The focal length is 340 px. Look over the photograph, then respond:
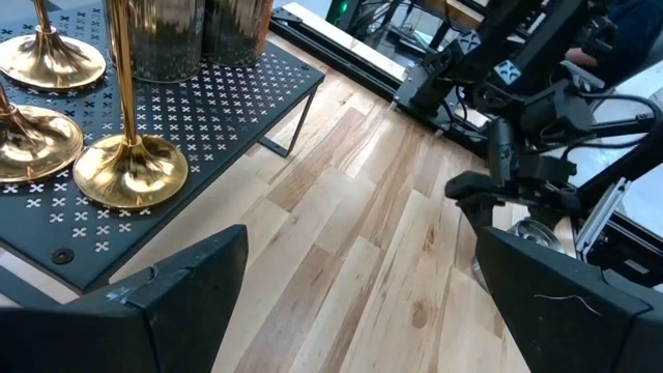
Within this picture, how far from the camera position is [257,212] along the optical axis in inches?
16.13

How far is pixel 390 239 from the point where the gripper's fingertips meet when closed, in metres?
0.36

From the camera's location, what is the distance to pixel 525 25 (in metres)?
0.55

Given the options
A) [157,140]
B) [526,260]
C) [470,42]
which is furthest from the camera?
[470,42]

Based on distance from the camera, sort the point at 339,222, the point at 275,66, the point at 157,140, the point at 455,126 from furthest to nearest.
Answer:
1. the point at 455,126
2. the point at 339,222
3. the point at 275,66
4. the point at 157,140

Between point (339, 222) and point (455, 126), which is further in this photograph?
point (455, 126)

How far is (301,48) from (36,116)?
575 mm

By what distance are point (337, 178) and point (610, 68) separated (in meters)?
1.75

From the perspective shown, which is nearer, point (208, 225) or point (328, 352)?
point (328, 352)

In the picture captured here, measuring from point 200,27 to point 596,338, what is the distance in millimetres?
324

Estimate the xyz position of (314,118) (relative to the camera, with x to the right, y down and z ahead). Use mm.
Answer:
(-33, -120, 572)

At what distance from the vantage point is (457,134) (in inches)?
27.76

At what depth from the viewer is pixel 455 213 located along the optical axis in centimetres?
55.0

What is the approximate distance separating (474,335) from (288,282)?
0.24 metres

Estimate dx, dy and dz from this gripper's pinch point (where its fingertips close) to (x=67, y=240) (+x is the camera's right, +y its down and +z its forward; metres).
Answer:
(-0.159, 0.010, 0.076)

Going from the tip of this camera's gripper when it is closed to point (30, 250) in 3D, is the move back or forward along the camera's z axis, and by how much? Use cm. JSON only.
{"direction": "forward", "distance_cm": 6.7}

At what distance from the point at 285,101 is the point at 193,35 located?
9.9 cm

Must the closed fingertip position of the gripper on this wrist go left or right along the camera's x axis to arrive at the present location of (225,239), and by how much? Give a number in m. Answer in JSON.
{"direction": "left", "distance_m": 0.041}

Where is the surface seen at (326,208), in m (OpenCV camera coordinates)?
(-0.010, 0.026, 0.454)

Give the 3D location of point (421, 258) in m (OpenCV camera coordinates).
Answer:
(0.119, 0.095, 0.460)

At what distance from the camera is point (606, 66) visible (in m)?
1.56

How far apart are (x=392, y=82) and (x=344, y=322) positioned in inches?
21.62

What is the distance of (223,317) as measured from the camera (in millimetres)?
89

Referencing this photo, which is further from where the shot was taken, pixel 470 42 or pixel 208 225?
pixel 470 42

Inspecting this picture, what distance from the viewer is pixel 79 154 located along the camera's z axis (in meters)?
0.22

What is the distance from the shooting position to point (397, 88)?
738 millimetres

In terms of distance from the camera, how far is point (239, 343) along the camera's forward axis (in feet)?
1.02
